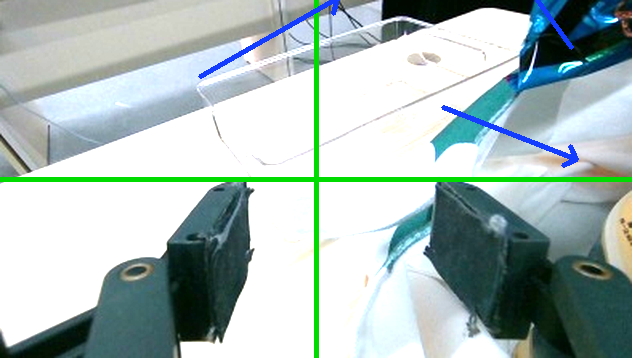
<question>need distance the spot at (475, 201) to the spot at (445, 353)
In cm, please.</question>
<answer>13.8</answer>
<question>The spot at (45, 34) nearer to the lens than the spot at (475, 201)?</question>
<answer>no</answer>
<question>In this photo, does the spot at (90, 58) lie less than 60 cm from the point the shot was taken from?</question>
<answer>no</answer>
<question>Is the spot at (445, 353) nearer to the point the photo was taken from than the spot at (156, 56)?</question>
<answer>yes</answer>
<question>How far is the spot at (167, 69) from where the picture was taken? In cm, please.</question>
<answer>217.2</answer>
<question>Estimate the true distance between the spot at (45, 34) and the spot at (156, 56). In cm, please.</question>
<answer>35.5</answer>
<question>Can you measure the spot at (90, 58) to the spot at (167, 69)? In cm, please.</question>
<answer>94.8</answer>
